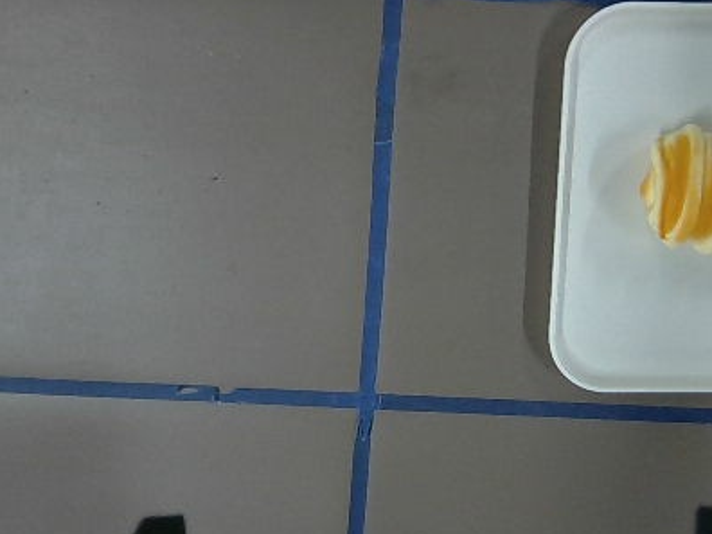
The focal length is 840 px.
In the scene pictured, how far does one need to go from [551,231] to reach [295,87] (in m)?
0.17

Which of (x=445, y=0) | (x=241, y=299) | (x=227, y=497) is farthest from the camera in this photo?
(x=227, y=497)

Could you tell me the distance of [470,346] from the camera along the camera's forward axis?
0.49 meters

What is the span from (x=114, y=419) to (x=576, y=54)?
0.34 metres

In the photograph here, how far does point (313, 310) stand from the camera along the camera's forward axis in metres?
0.48

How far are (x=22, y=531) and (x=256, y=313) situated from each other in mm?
200

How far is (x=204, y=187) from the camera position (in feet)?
1.53

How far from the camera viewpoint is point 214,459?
1.666ft

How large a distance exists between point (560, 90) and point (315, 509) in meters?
0.29

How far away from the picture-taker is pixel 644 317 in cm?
48.2

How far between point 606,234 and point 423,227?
0.10 m

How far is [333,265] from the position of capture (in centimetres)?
47.8

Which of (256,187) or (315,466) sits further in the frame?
(315,466)

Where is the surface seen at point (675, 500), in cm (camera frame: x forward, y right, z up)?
(51.4, 19.5, -14.3)

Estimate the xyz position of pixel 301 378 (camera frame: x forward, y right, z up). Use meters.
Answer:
(0.495, -0.032, -0.065)

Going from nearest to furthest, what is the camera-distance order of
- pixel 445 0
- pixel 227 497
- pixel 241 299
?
pixel 445 0
pixel 241 299
pixel 227 497

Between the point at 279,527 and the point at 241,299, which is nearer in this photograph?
the point at 241,299

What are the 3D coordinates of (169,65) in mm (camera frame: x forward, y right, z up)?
(450, -101, 109)

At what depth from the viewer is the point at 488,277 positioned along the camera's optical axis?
0.48 meters

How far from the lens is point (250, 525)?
1.701 feet

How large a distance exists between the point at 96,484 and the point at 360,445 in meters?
0.16

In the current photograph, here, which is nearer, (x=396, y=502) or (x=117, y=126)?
(x=117, y=126)

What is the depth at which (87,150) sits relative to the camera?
461 millimetres
